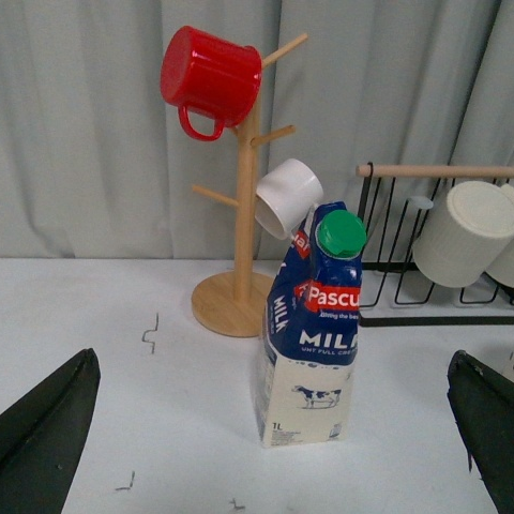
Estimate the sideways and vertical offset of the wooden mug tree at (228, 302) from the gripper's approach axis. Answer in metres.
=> Go 0.006 metres left and 0.236 metres down.
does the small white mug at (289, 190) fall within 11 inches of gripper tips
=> no
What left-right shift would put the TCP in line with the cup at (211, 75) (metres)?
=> Looks like 0.021 metres left.
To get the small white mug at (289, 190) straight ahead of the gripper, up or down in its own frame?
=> It's down.
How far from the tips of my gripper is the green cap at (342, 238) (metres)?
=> Close to 0.186 metres.
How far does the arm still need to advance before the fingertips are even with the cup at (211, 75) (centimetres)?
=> About 30.9 centimetres, forward only.
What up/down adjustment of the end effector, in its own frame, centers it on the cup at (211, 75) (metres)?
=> It's 0.027 metres up in the gripper's frame.
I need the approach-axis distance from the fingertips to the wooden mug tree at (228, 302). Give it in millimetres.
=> 355 millimetres ahead.
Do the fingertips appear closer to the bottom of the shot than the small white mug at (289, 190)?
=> Yes.
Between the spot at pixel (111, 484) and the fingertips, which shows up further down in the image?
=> In the image, the spot at pixel (111, 484) appears further down.
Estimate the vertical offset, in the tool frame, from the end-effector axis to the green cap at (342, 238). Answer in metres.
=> It's 0.053 metres down in the gripper's frame.
